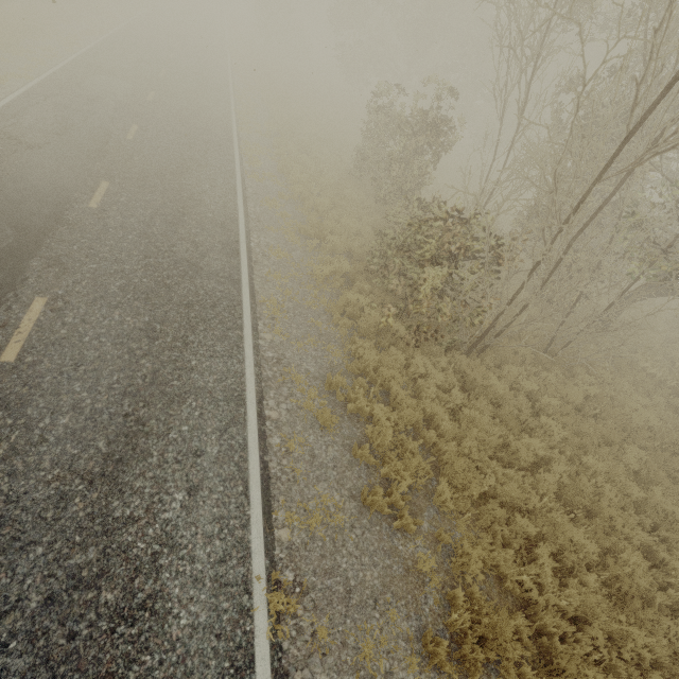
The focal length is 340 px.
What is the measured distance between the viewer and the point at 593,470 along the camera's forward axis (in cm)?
763

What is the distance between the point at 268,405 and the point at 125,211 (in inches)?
260

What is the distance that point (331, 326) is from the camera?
861cm

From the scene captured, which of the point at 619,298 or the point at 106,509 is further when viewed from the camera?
the point at 619,298

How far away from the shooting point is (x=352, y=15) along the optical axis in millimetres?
28562

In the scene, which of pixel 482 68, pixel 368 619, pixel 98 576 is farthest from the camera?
pixel 482 68

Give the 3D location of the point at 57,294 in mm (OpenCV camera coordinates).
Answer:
(-5224, -836, 6297)

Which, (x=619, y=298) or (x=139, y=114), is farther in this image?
(x=139, y=114)

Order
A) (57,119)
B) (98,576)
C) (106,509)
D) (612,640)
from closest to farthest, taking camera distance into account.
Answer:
(98,576) → (106,509) → (612,640) → (57,119)

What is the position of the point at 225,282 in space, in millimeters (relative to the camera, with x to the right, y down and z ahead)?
(-2750, -1369, 8188)

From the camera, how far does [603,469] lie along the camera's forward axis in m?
7.67

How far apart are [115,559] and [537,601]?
6.07m

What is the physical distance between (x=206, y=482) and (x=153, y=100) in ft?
57.2

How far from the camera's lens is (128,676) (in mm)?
3428

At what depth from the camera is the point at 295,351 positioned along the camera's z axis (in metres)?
7.60

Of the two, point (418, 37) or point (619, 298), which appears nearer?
point (619, 298)

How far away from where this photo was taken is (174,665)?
11.8ft

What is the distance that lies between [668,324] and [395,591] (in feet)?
62.7

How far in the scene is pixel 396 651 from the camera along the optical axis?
14.6ft

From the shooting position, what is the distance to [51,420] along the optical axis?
479cm

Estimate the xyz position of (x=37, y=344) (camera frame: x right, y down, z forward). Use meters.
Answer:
(-4.89, 0.08, 5.50)

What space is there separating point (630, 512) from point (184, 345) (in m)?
10.00

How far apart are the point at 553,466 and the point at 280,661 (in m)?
6.46
